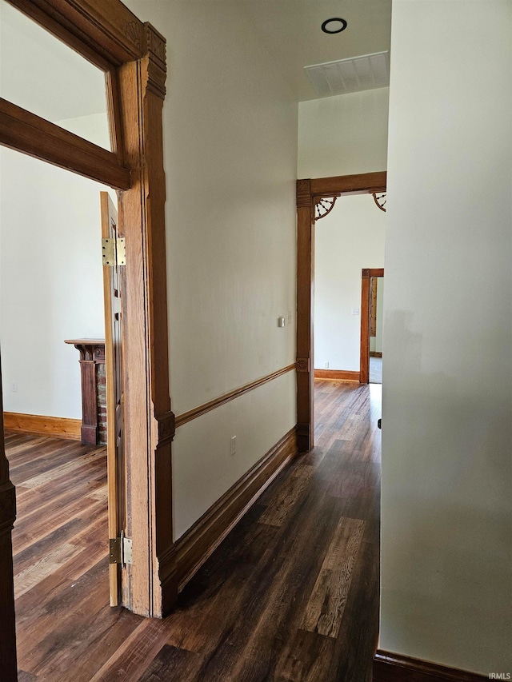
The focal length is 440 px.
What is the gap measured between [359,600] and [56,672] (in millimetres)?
1304

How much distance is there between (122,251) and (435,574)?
171cm

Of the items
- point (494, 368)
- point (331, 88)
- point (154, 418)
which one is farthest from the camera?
point (331, 88)

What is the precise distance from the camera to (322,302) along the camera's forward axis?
28.1ft

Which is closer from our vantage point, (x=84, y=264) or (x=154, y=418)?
(x=154, y=418)

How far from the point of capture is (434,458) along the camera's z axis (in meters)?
1.49

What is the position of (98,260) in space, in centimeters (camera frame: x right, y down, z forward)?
(-152, -78, 423)

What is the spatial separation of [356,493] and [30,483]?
2.50 m

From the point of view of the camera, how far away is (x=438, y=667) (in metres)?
1.49

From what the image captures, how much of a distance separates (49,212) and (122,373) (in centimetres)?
313

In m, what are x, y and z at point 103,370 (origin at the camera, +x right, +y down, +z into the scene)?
(-1.49, 0.29, 4.27)

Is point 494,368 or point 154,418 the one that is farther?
point 154,418

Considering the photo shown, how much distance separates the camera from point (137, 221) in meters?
1.82

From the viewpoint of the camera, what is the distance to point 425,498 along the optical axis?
1.51 m

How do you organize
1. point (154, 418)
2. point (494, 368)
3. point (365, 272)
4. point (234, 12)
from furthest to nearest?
point (365, 272) → point (234, 12) → point (154, 418) → point (494, 368)

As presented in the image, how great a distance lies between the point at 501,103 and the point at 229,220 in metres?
1.60

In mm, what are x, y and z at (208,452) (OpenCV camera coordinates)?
(-268, 630, 2459)

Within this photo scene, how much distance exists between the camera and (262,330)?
3.30m

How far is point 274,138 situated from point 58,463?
3.28 metres

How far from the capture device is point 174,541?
2078mm

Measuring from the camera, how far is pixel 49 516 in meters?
2.86

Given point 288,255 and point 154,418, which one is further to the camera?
point 288,255

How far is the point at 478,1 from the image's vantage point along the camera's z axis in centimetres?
134
